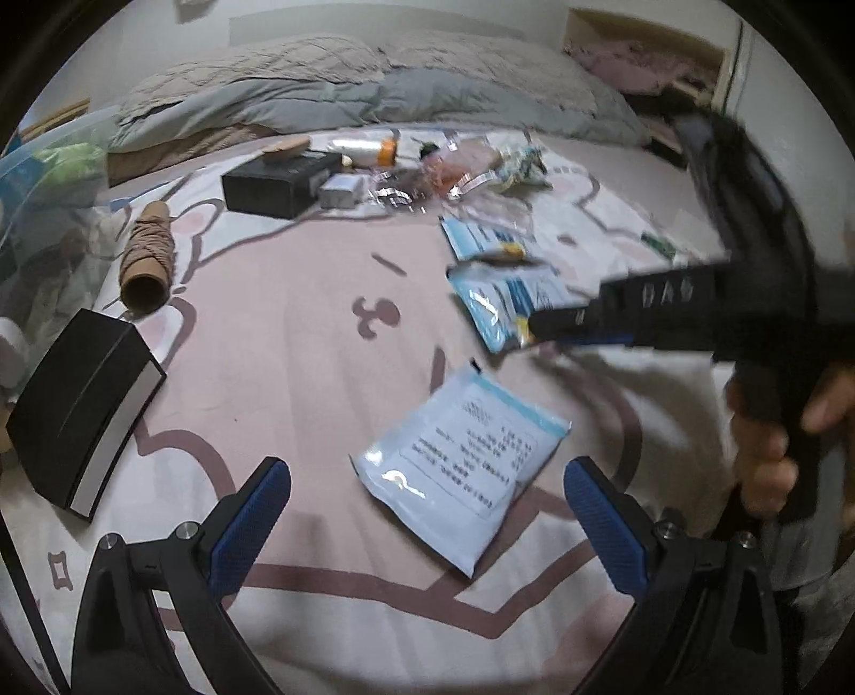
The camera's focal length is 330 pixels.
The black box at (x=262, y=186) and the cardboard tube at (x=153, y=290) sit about 14.3 centimetres from each other.
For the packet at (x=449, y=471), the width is 6.1 centimetres.
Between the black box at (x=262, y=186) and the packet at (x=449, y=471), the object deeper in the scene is the black box.
